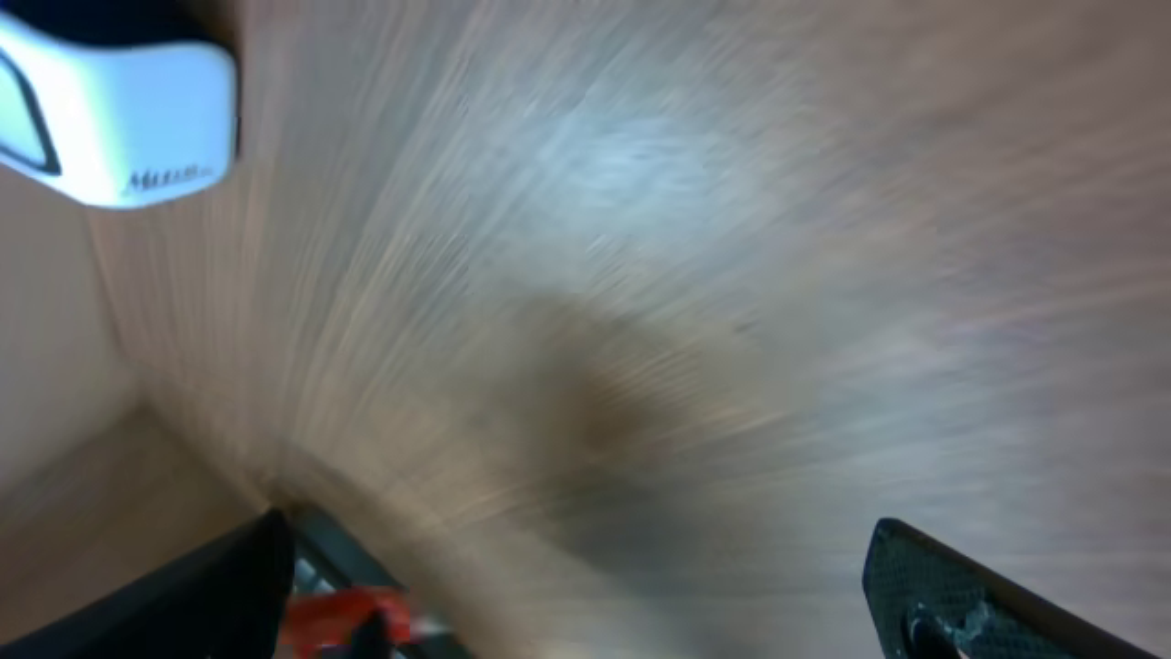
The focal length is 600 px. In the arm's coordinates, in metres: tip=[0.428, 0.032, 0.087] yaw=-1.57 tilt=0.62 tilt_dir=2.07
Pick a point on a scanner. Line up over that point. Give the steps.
Scanner: pixel (110, 118)
Spot straight below the gripper: (774, 258)
Error right in the image ~ -0.231 m
Error up in the image ~ 0.008 m
Image right, in the arm's axes = (cos(yaw), sin(yaw)) = (cos(-1.57), sin(-1.57)) = (0.001, -1.000)
Image up, in the arm's axes = (-sin(yaw), cos(yaw)) = (1.000, 0.001)
Move = error right * image right + error up * image up = -0.231 * (0.001, -1.000) + 0.008 * (1.000, 0.001) = (0.008, 0.231) m
New position = tip + move = (0.428, 0.032) + (0.008, 0.231) = (0.436, 0.263) m
Length of the move = sqrt(0.008**2 + 0.231**2) = 0.231 m
Lined up already (within 0.02 m)? 0.231 >= 0.02, so no
